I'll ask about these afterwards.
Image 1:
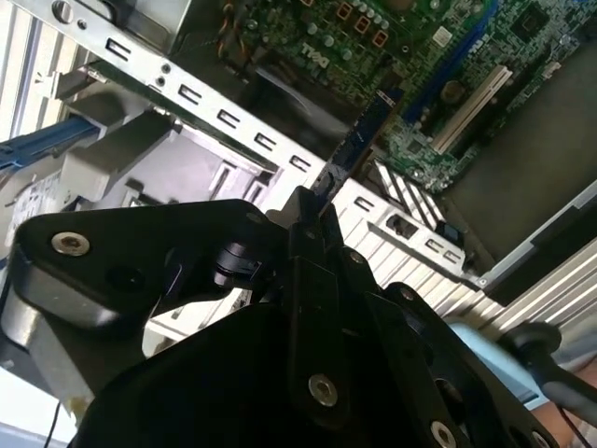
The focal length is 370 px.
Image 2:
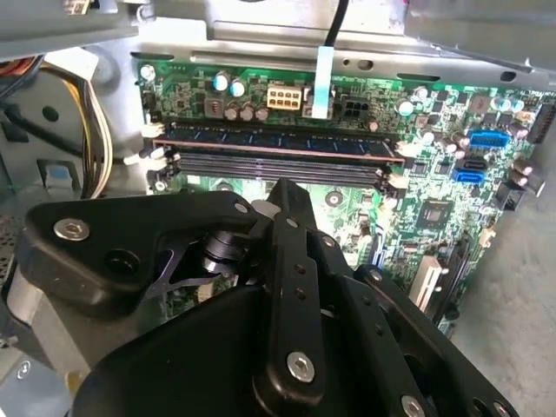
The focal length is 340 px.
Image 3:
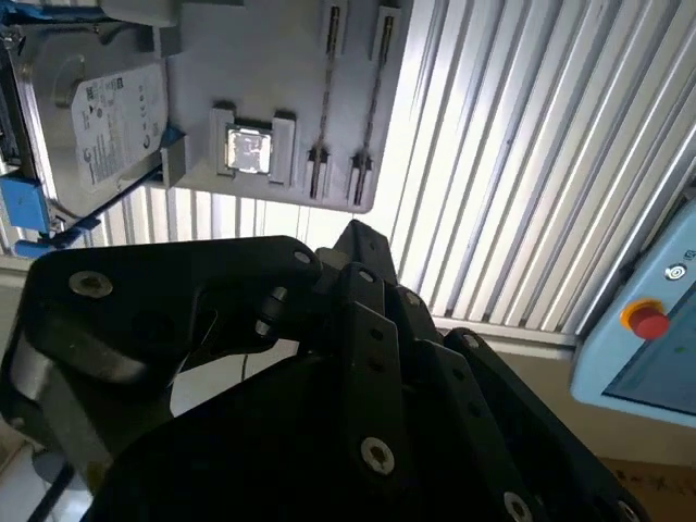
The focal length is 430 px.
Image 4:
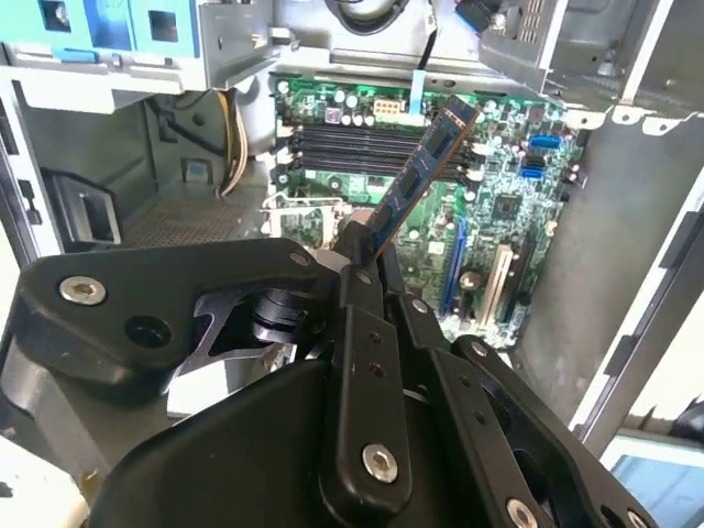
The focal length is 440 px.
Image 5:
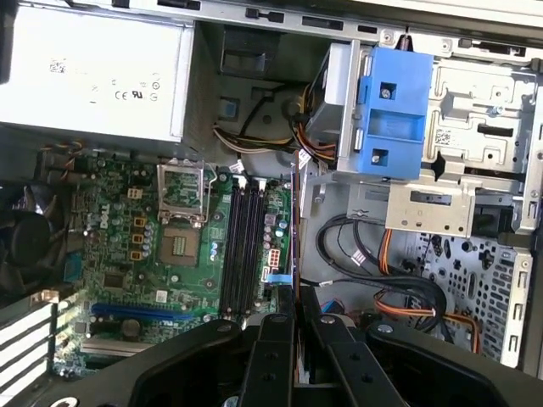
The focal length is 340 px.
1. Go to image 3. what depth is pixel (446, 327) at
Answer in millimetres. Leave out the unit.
444
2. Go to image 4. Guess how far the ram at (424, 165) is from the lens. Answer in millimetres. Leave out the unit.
140
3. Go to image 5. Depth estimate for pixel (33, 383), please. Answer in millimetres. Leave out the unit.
343
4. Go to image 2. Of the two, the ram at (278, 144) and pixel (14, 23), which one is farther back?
ram at (278, 144)
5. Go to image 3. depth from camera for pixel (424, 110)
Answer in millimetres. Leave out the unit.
335
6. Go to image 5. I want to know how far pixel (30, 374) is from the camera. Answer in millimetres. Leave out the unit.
337
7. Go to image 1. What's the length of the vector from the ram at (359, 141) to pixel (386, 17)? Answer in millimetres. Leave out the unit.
218
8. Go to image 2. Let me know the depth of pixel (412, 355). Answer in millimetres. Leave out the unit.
94
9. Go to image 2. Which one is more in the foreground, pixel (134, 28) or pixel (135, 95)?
pixel (134, 28)
